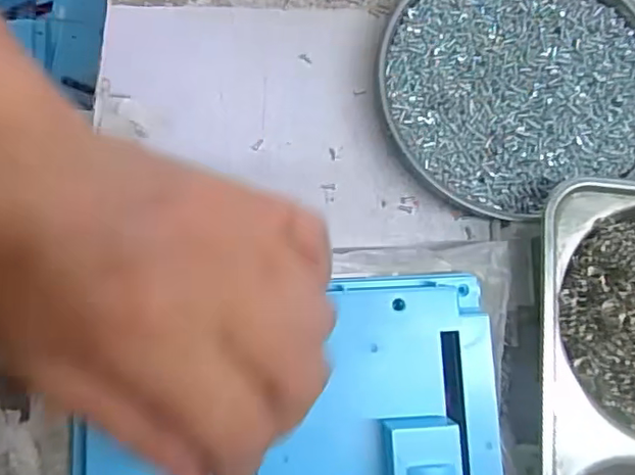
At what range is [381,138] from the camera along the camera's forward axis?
306 millimetres

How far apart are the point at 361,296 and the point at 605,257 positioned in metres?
0.110

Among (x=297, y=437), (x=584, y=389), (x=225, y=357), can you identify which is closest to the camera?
(x=225, y=357)

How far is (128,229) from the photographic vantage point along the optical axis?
15.1 centimetres

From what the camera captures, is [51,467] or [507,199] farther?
[507,199]

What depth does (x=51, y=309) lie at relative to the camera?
149 millimetres

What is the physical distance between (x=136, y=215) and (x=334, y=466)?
0.123 m

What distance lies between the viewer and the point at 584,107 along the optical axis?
0.298 meters

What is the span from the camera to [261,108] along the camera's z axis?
307 millimetres

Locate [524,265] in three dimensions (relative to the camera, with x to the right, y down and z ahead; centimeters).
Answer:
(9.9, 1.3, 29.3)

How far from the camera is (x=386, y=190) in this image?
0.302 meters

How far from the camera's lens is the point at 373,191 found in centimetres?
30.1

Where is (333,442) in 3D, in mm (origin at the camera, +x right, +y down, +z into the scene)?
(6, 74, 224)

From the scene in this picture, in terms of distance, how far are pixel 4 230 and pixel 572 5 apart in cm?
28.3

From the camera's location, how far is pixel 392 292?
0.233 m

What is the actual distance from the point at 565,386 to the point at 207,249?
0.171 meters

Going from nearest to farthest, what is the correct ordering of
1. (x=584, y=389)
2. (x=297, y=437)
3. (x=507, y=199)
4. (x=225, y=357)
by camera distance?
(x=225, y=357)
(x=297, y=437)
(x=584, y=389)
(x=507, y=199)

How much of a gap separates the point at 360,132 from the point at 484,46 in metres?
0.077

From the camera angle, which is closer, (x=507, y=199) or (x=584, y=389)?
(x=584, y=389)

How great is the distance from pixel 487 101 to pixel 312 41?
0.095m

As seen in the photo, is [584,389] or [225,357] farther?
[584,389]

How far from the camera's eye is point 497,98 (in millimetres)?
301

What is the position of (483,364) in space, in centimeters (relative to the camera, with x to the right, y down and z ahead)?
(6.3, 4.7, 23.2)
